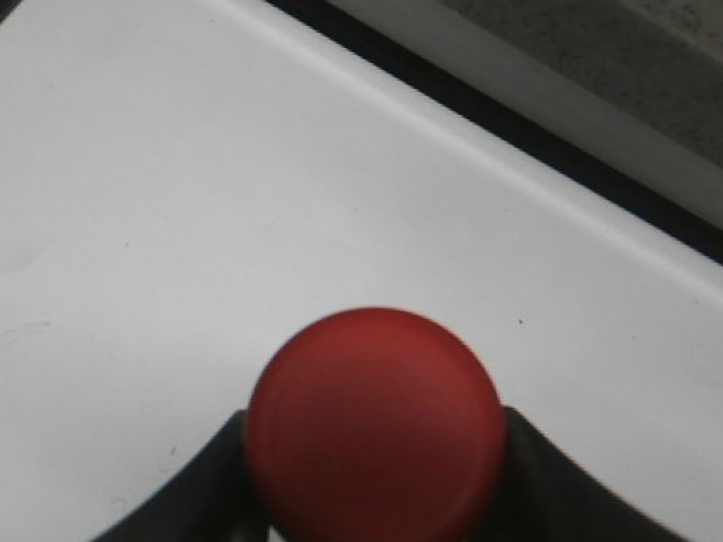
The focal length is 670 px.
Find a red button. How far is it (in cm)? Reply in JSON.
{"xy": [374, 420], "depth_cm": 10.0}
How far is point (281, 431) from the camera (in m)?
0.100
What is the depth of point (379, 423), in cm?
10.0
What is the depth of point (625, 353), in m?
0.294
